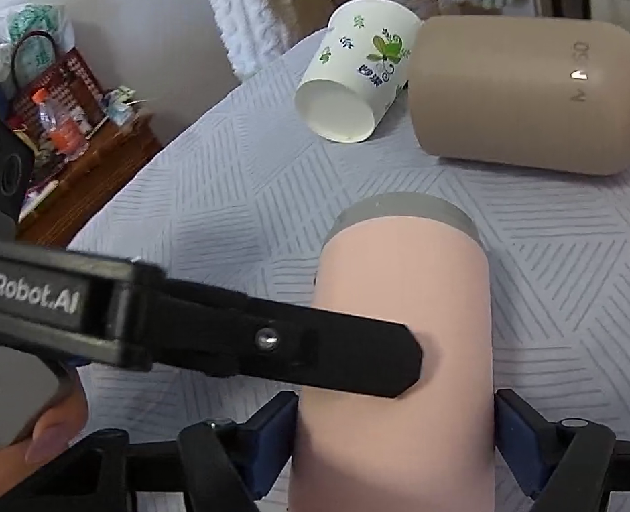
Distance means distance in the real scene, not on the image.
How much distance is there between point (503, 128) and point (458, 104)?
0.076ft

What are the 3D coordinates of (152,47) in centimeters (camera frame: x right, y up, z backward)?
(-49.0, 60.6, -131.6)

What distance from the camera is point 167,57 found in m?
1.358

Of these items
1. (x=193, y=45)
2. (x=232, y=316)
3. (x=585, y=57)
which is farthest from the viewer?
(x=193, y=45)

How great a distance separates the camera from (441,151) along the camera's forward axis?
9.59 inches

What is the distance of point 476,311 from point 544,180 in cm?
13.7

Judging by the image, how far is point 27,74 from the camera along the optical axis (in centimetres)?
104.0

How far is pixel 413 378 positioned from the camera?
0.109m

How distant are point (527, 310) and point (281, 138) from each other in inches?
8.52

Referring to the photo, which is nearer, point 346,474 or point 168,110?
point 346,474

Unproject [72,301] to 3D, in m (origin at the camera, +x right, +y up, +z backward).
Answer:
(-0.045, -0.008, -0.083)

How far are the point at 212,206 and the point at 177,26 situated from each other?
1.259 metres

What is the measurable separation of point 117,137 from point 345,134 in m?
0.842

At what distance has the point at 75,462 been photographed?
0.077 m

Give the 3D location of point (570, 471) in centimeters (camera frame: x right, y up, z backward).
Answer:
(4.0, -3.5, -6.7)

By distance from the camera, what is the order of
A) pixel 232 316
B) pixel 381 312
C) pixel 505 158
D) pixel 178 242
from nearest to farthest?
pixel 232 316 < pixel 381 312 < pixel 505 158 < pixel 178 242

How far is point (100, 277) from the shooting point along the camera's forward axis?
84mm

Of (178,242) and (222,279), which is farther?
(178,242)

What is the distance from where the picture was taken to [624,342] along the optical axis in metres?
0.163

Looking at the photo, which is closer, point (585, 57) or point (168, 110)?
point (585, 57)

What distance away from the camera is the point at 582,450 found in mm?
74

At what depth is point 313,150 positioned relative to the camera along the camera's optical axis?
318 millimetres

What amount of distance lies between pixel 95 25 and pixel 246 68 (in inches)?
23.04
